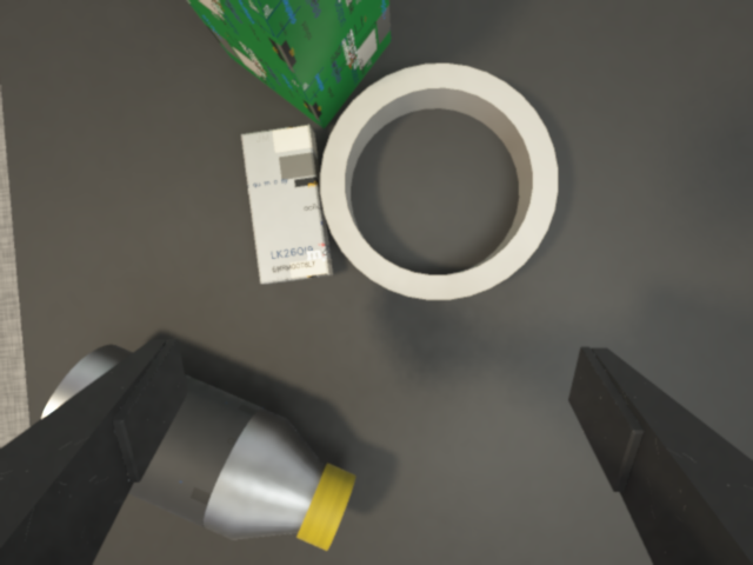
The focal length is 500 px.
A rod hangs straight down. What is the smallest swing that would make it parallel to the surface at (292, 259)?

90°

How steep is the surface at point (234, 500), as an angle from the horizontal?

1°

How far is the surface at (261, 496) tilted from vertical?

62°

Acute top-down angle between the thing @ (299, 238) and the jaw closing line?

81°

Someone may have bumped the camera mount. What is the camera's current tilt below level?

87°

